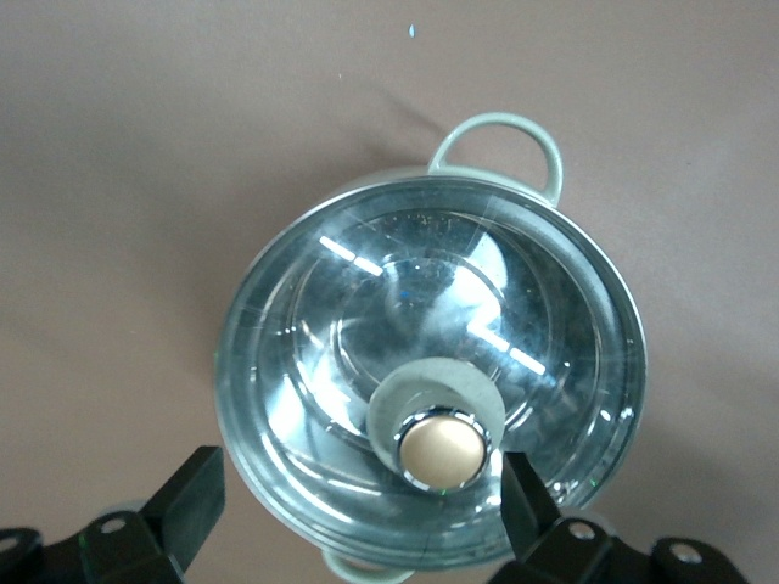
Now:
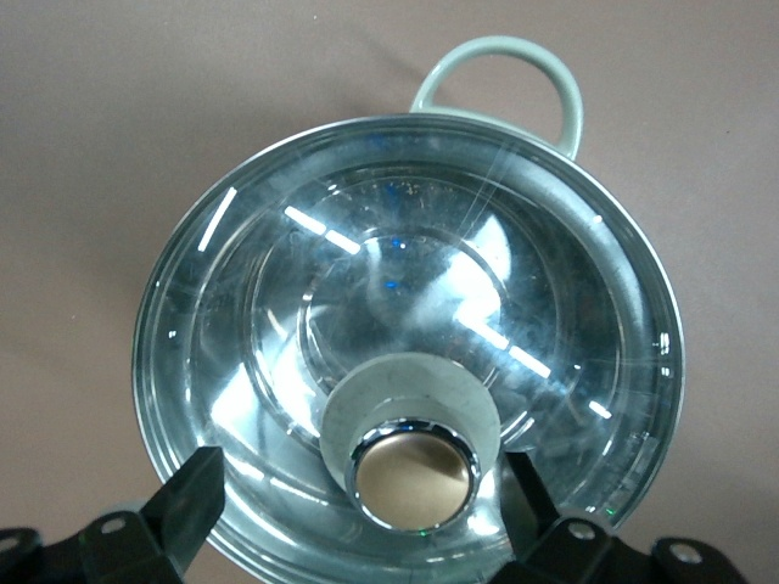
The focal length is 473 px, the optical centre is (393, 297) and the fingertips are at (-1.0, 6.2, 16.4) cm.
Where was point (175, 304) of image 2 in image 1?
[244, 323]
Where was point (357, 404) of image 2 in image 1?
[396, 397]
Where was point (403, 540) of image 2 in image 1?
[423, 511]
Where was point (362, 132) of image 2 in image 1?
[393, 188]
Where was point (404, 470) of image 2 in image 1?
[435, 445]
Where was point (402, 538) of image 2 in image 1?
[423, 509]
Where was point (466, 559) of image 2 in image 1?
[474, 525]
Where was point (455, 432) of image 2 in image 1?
[472, 415]
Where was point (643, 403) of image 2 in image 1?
[617, 391]
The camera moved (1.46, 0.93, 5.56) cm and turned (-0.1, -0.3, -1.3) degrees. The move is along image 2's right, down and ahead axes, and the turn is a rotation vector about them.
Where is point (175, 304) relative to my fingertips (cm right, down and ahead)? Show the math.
Match in image 1: (244, 323)
Lens distortion: small
Without the rotation = (244, 323) rotated by (0.1, 0.3, 1.3) degrees = (246, 319)
Shift in x = 246 - 175 = 71 px
Pixels from centre = 246 - 393 = -147 px
Depth = (focal length * move right - pixels from centre * move ahead) / shift = (473 * 1.46 - (-147) * 5.56) / 71 = (690.58 - (-817.32)) / 71 = 1507.9 / 71 = 21.2 cm
Right of the camera = (x - centre x) * depth / focal length = (175 - 393) * 21.2 / 473 = -9.8 cm
Down from the camera = (y - centre y) * depth / focal length = (304 - 297) * 21.2 / 473 = 0.3 cm
From the fingertips = (right, down, depth) - fingertips = (-9.8, 0.3, 21.2) - (-1.0, 6.2, 16.4) = (-8.8, -5.9, 4.8) cm
Would the fingertips close on that exact spot? no
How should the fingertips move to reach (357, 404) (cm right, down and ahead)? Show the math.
Match in image 1: (396, 397)
Lens distortion: small
Without the rotation = (396, 397) rotated by (0.1, 0.3, 1.3) degrees = (396, 396)
Shift in x = 396 - 357 = 39 px
Pixels from centre = 396 - 393 = 3 px
Depth = (focal length * move right - pixels from centre * move ahead) / shift = (473 * 1.46 - 3 * 5.56) / 39 = (690.58 - 16.68) / 39 = 673.9 / 39 = 17.3 cm
Right of the camera = (x - centre x) * depth / focal length = (357 - 393) * 17.3 / 473 = -1.3 cm
Down from the camera = (y - centre y) * depth / focal length = (404 - 297) * 17.3 / 473 = 3.9 cm
From the fingertips = (right, down, depth) - fingertips = (-1.3, 3.9, 17.3) - (-1.0, 6.2, 16.4) = (-0.3, -2.3, 0.9) cm
Would the fingertips close on that exact spot? no
